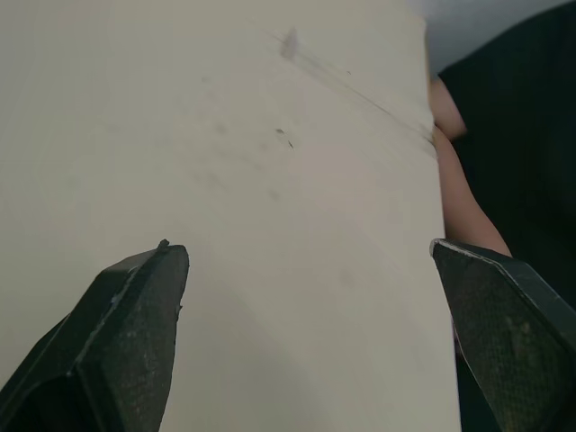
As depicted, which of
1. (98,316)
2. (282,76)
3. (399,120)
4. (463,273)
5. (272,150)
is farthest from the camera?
(399,120)

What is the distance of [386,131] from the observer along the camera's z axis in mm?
289

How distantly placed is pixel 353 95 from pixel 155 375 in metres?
0.27

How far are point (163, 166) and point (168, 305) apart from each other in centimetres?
9.8

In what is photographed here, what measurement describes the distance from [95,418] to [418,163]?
0.902ft

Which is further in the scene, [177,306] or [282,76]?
[282,76]

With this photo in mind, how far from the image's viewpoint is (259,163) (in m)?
0.20

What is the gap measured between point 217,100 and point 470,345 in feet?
0.60

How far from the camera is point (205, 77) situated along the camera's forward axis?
0.22 m

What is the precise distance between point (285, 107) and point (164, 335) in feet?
0.62

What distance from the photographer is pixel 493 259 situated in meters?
0.07

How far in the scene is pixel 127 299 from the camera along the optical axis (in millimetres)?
65

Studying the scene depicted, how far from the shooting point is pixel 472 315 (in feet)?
0.26

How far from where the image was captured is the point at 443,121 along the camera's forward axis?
1.729 feet

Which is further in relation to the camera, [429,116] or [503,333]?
[429,116]

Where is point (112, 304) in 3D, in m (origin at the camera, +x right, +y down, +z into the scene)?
(-0.032, 0.016, 0.063)

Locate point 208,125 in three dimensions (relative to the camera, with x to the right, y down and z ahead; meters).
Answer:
(-0.045, -0.049, 0.194)

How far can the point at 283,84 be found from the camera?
254 mm

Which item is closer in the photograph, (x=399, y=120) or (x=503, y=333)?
(x=503, y=333)

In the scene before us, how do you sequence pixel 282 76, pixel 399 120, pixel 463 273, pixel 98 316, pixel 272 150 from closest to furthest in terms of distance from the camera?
pixel 98 316 < pixel 463 273 < pixel 272 150 < pixel 282 76 < pixel 399 120

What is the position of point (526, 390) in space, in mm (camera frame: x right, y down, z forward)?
(42, 31, 63)

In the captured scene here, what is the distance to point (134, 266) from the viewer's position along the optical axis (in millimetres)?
75

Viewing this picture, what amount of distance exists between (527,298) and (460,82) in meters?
0.53
